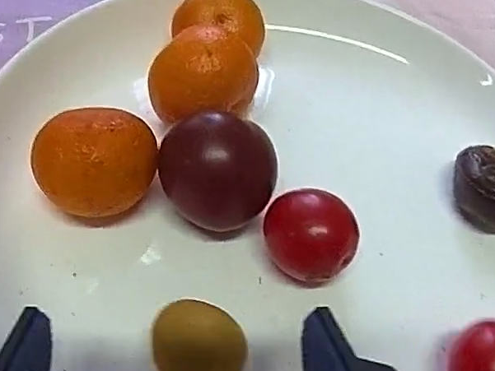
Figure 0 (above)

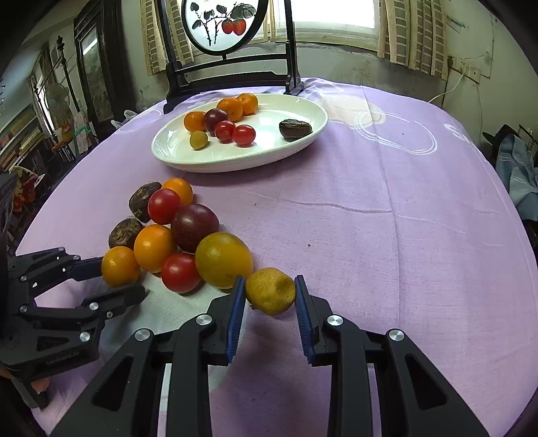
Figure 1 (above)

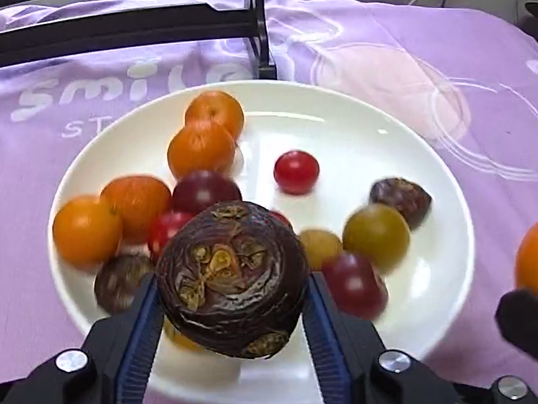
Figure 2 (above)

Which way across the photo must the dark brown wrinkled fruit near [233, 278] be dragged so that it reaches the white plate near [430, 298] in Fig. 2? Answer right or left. right
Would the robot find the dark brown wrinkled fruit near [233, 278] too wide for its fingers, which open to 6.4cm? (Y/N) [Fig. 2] N
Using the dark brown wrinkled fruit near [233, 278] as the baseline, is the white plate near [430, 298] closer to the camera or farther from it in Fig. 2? farther
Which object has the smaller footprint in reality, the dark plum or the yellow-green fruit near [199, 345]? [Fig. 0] the yellow-green fruit
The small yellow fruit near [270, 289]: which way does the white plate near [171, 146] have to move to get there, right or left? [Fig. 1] right
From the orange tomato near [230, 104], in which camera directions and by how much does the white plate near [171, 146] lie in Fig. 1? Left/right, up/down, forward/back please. 8.8cm left, 7.3cm down, 1.4cm back
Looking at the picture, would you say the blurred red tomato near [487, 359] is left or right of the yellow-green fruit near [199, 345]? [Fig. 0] right
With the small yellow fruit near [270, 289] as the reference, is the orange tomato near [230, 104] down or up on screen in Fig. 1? up
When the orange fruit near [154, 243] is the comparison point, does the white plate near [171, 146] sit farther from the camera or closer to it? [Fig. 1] farther
